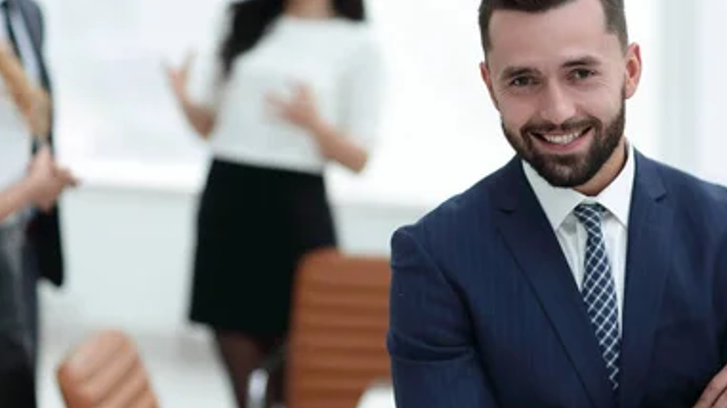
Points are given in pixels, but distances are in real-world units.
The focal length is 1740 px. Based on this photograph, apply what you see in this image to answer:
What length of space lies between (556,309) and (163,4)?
4.67m

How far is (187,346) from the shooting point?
21.4ft

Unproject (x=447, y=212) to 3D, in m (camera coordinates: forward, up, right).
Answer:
(1.98, -0.01, 0.10)

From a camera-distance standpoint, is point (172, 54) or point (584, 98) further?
point (172, 54)

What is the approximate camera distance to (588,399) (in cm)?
195

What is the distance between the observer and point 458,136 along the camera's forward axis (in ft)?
19.8

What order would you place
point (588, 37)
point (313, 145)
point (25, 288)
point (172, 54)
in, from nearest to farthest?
point (588, 37) → point (25, 288) → point (313, 145) → point (172, 54)

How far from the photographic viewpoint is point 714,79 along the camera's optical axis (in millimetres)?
5440

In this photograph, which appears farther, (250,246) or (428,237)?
(250,246)

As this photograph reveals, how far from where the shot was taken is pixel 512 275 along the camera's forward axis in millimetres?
1946

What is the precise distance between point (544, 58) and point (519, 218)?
22 centimetres

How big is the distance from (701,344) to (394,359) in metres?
0.35

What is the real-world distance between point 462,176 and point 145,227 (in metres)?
1.25

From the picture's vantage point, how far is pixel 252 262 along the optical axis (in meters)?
4.24

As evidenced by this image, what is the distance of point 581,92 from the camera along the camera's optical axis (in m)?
1.84

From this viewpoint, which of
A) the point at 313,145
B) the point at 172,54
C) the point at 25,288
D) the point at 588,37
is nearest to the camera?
the point at 588,37

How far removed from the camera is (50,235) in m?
3.54

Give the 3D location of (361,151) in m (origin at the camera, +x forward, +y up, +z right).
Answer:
(4.20, 0.13, 0.00)

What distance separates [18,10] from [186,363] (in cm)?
308

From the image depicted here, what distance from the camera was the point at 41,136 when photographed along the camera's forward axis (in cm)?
339

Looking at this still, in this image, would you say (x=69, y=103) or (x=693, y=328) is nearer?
(x=693, y=328)

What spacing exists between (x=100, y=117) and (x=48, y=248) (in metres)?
3.16

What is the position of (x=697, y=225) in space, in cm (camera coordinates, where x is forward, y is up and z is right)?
(196, -2, 38)
